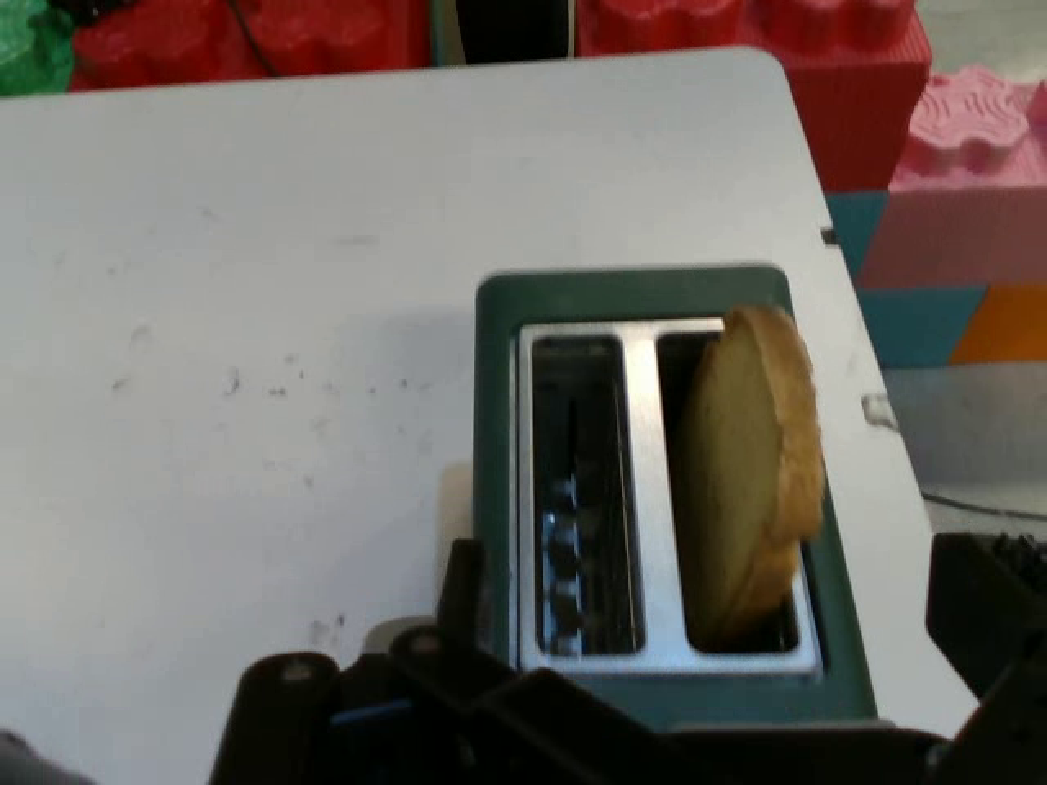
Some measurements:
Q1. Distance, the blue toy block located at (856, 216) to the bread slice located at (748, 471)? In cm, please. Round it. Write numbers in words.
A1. Seventy-eight centimetres.

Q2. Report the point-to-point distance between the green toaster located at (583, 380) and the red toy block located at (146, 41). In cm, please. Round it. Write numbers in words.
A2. Fifty-nine centimetres.

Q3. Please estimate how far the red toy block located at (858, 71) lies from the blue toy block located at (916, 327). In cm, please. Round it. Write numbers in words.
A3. Forty-one centimetres.

